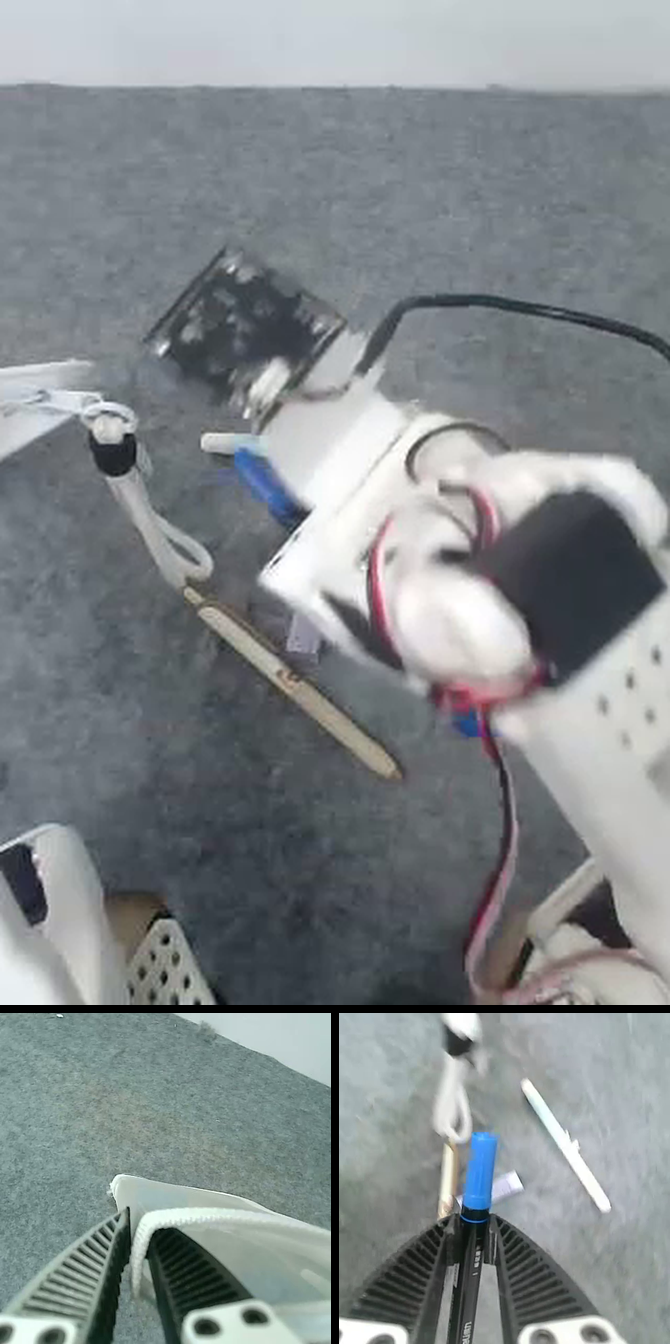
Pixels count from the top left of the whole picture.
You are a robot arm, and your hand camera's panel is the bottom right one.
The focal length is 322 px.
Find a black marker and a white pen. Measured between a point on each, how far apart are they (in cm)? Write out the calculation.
Black marker: at (479, 1169), depth ≈ 12.7 cm
White pen: at (564, 1143), depth ≈ 32.4 cm
Gap in the image plane ≈ 8.0 cm
Depth gap = 32.4 − 12.7 = 19.7 cm
Straight-line distance = √(gap in the image plane² + depth gap²) = √(8.0² + 19.7²) = 21.3 cm
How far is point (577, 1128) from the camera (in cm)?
33.6
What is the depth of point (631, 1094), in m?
0.35
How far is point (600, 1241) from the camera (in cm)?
31.8
